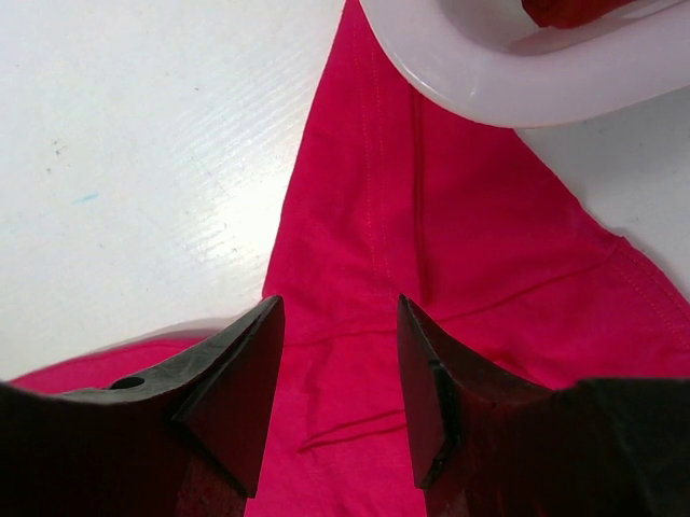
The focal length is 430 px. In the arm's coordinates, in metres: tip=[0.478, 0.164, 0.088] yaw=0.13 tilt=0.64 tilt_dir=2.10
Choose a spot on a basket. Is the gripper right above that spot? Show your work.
Basket: at (518, 86)
Where the gripper would land: (382, 256)
Error right in the image ≈ 0.051 m
Error up in the image ≈ 0.070 m
Image right, in the arm's axes = (cos(yaw), sin(yaw)) = (cos(0.13), sin(0.13)) = (0.992, 0.130)
Image up, in the arm's axes = (-sin(yaw), cos(yaw)) = (-0.130, 0.992)
Move = error right * image right + error up * image up = 0.051 * (0.992, 0.130) + 0.070 * (-0.130, 0.992) = (0.041, 0.076) m
Goal = tip + move = (0.478, 0.164) + (0.041, 0.076) = (0.519, 0.240) m
Length of the move = sqrt(0.041^2 + 0.076^2) = 0.086 m
Lined up (within 0.02 m)? 0.086 >= 0.02, so no
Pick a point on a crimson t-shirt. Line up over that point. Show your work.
Crimson t-shirt: at (453, 237)
Where the gripper would land: (382, 256)
Error right in the image ≈ 0.034 m
Error up in the image ≈ 0.012 m
Image right, in the arm's axes = (cos(yaw), sin(yaw)) = (cos(0.13), sin(0.13)) = (0.992, 0.130)
Image up, in the arm's axes = (-sin(yaw), cos(yaw)) = (-0.130, 0.992)
Move = error right * image right + error up * image up = 0.034 * (0.992, 0.130) + 0.012 * (-0.130, 0.992) = (0.032, 0.016) m
Goal = tip + move = (0.478, 0.164) + (0.032, 0.016) = (0.510, 0.180) m
Length of the move = sqrt(0.032^2 + 0.016^2) = 0.036 m
Lined up to begin with (within 0.02 m)? 0.036 >= 0.02, so no
